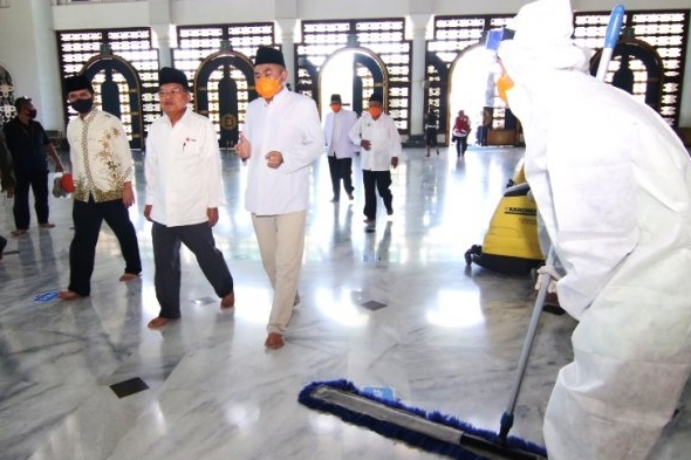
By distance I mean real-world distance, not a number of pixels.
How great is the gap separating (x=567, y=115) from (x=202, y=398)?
1.94 m

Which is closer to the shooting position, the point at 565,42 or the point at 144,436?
the point at 565,42

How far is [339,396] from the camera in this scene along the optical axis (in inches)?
95.5

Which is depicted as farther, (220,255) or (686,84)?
(686,84)

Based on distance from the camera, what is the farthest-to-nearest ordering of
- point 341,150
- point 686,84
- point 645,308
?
point 686,84, point 341,150, point 645,308

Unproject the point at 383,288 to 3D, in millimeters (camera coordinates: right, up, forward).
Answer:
(275, -428, 3920)

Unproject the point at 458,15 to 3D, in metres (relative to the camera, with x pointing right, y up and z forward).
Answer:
(3.24, 6.17, 15.30)

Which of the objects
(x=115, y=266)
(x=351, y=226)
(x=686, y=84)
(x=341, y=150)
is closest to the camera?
(x=115, y=266)

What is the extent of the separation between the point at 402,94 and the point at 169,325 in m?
13.9

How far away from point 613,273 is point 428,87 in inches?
596

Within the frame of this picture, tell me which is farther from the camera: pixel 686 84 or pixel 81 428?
pixel 686 84

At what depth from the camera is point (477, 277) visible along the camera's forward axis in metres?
4.16

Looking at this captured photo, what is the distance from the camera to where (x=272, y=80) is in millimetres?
2910

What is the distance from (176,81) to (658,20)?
53.6 feet

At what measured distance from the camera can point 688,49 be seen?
49.3 feet

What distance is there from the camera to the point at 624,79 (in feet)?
50.3

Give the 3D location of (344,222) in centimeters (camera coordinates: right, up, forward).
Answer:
(-1, 8, 609)

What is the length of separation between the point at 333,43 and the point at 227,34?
3.21 metres

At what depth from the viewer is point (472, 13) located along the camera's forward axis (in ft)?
49.5

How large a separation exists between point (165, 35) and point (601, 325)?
640 inches

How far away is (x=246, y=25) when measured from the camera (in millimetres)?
15642

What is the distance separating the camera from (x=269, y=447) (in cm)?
208

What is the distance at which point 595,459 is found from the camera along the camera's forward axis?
143cm
